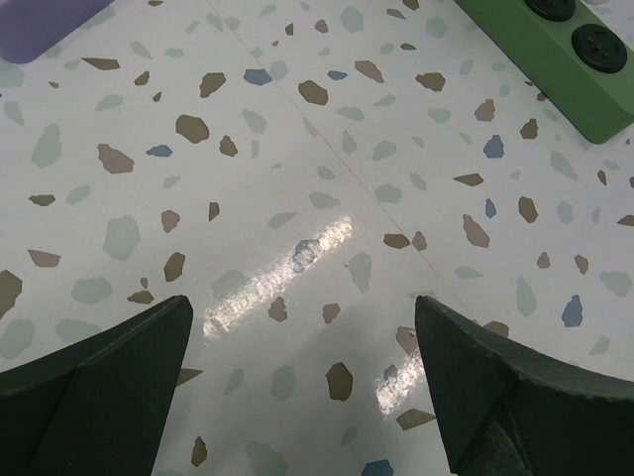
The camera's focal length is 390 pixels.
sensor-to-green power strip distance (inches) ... 9
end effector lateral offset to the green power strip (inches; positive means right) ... 7
